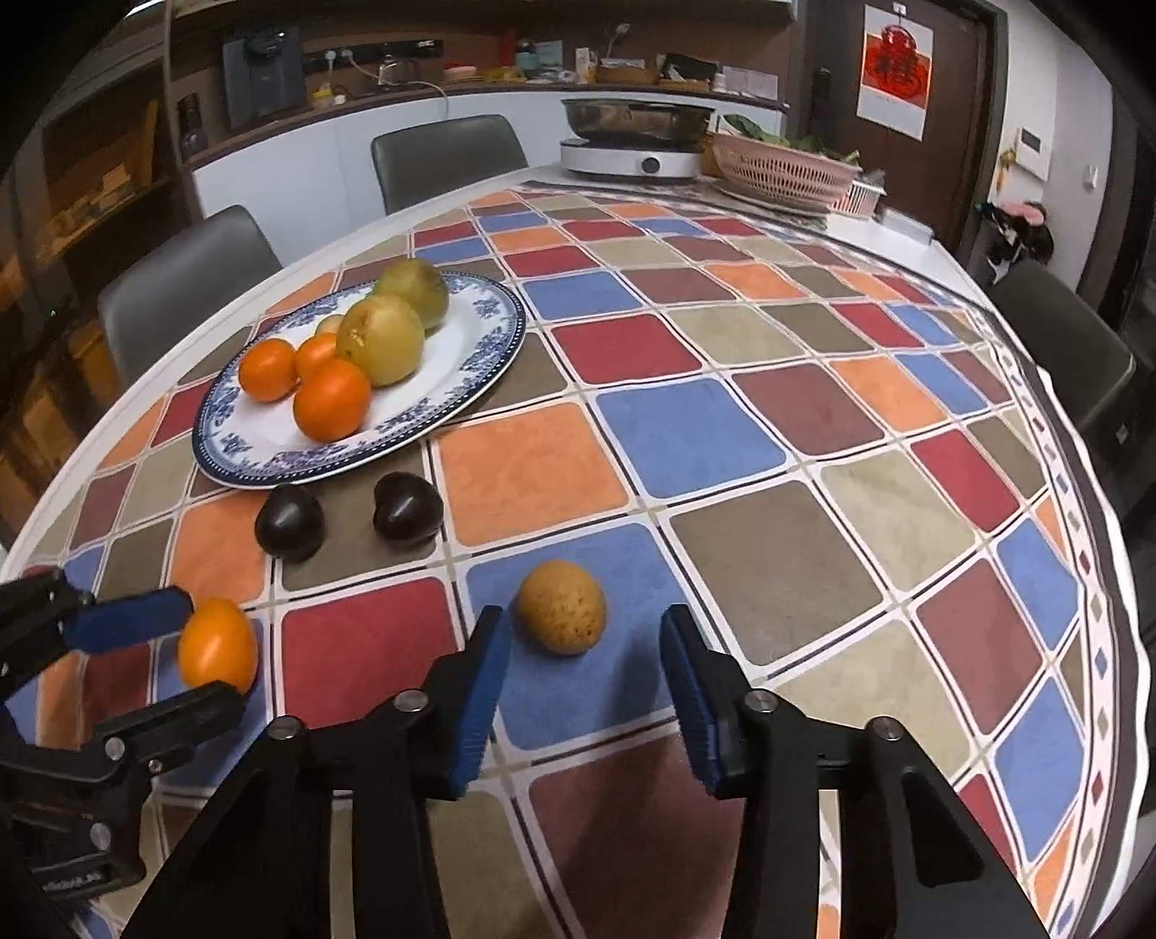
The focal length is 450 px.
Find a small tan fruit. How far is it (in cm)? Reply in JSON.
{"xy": [562, 607], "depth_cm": 12.1}
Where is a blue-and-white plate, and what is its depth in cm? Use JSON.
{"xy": [462, 394], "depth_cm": 19.4}
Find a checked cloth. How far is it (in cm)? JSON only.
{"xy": [795, 404], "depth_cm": 21.2}
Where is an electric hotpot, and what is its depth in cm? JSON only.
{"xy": [636, 137], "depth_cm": 52.3}
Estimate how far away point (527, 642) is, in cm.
13.5
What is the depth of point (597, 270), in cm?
31.5
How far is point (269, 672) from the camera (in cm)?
12.2
